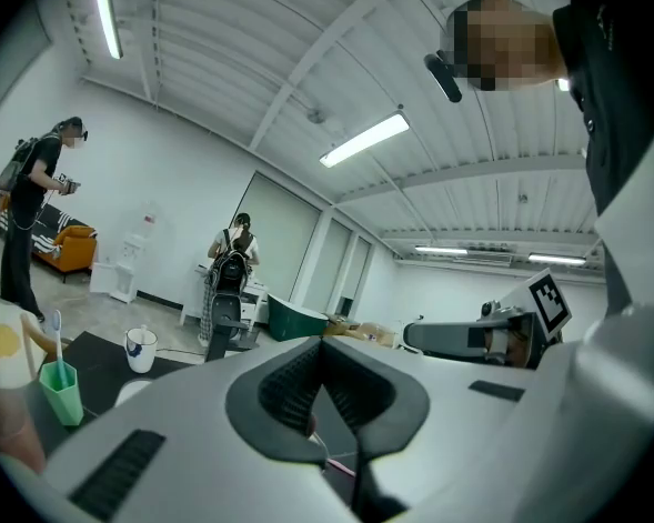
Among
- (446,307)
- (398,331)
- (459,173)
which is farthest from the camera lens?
(398,331)

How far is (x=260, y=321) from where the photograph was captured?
263.2cm

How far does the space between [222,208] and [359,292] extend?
361.4 cm

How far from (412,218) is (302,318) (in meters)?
2.822

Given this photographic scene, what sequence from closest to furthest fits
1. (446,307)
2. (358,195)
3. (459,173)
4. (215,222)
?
1. (459,173)
2. (215,222)
3. (358,195)
4. (446,307)

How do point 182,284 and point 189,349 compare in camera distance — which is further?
point 182,284

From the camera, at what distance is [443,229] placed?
3.123 metres

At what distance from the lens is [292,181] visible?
114.35 inches

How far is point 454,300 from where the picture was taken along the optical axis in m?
3.735

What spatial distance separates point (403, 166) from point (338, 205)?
1559 mm

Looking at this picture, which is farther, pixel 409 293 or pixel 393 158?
pixel 409 293

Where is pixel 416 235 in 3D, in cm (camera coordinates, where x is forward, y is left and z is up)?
(358.3, -205.4, 57.2)

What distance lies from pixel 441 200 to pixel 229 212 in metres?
3.349

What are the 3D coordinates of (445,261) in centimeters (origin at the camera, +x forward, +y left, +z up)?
(401.7, -317.7, -1.7)

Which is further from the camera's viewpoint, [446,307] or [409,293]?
[409,293]

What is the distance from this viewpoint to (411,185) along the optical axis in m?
2.069

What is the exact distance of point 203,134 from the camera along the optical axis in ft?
5.981

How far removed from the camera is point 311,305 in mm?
3539

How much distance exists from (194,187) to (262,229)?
1.266 meters

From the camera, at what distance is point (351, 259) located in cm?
396.3

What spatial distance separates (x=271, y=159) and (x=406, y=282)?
468.5cm

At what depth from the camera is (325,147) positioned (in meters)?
2.059

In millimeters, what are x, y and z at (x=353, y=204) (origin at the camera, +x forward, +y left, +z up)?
(3437, -571, 1199)
